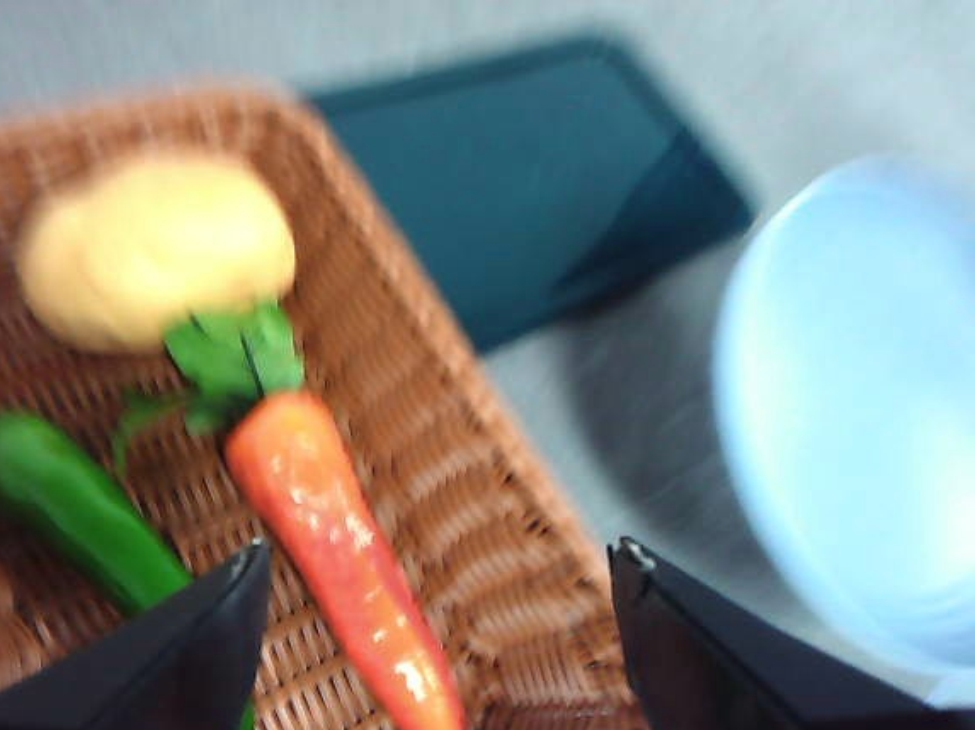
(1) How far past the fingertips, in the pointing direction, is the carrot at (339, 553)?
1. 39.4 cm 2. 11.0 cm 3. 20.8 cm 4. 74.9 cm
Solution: 2
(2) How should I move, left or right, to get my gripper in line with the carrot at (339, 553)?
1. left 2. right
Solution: 1
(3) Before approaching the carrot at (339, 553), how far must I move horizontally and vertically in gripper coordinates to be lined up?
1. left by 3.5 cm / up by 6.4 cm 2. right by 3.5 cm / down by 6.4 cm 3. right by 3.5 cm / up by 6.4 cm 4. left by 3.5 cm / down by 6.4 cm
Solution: 4
